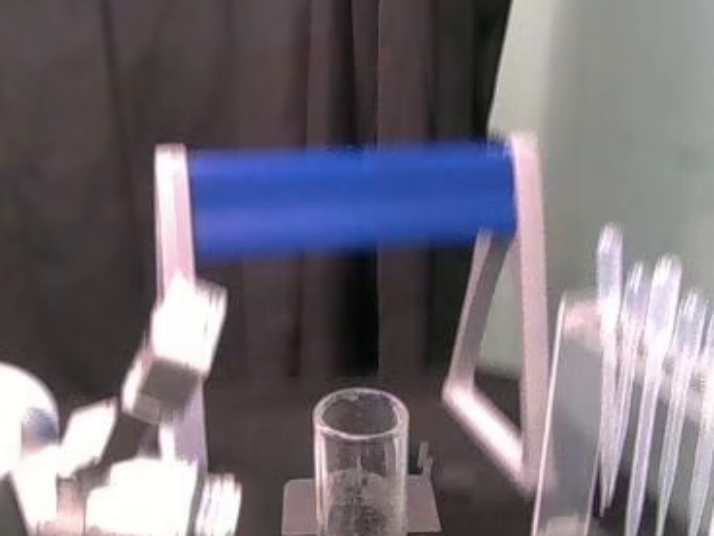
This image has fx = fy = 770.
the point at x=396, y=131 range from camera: 86.6 cm
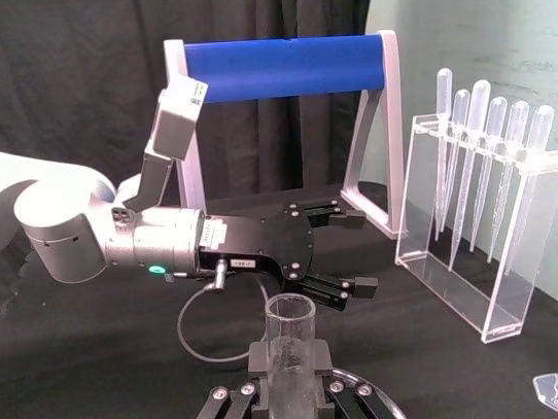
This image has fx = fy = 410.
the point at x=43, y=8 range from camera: 101.0 cm
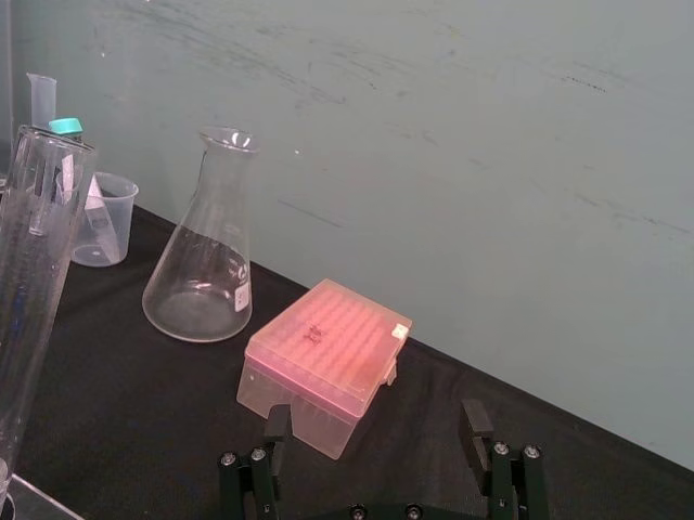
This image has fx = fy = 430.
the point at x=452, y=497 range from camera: 27.4 cm
